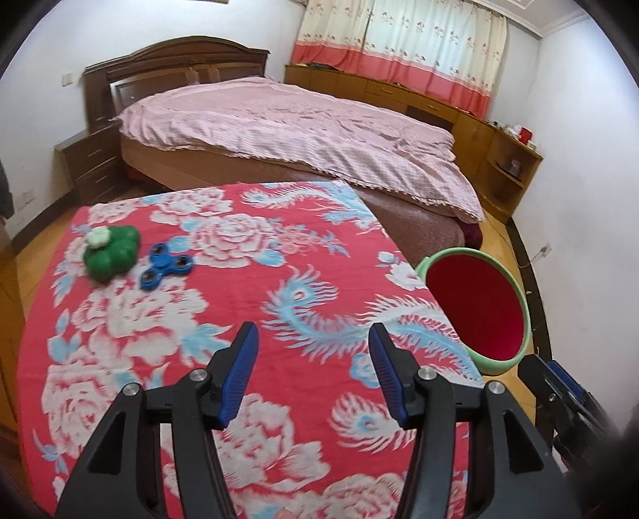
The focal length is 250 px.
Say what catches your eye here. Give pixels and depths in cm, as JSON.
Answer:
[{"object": "blue three-armed fidget spinner", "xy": [166, 265], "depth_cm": 24.9}, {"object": "wide bed", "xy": [287, 132], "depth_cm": 82.1}, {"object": "green lumpy plastic toy", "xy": [114, 254], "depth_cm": 22.5}, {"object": "counter", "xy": [224, 304], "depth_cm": 24.2}]

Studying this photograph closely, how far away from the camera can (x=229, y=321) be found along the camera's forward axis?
229 millimetres

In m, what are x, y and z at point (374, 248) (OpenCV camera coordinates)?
(0.083, -0.023, 0.345)

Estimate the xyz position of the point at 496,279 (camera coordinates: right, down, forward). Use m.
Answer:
(0.358, 0.031, 0.394)

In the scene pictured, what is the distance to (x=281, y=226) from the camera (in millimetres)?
346

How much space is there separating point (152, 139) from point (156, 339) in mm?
1214

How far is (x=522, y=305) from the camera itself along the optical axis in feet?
1.091

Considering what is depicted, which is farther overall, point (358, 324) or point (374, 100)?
point (374, 100)

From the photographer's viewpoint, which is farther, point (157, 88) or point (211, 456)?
point (157, 88)

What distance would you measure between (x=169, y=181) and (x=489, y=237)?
220.5 centimetres

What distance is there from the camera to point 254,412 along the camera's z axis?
0.172m

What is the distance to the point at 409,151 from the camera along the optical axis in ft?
2.851

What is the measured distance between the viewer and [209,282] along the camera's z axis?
0.842ft

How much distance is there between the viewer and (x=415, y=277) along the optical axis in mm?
314

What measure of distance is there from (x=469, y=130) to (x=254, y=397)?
9.781 feet

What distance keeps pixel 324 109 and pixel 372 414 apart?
1.613m

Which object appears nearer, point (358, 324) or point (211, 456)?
point (211, 456)

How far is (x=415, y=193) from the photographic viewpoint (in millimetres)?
666
